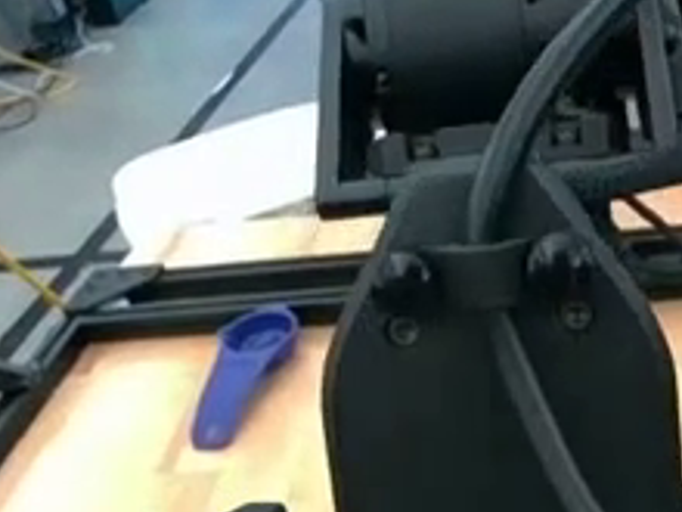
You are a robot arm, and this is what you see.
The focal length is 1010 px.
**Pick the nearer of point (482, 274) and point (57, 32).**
Point (482, 274).

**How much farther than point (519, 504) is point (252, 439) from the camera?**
0.507 metres.

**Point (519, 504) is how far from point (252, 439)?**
0.520 metres.

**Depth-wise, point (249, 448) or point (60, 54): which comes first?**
Point (249, 448).

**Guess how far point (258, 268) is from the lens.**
0.827 metres.

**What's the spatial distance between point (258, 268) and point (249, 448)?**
0.206 metres.

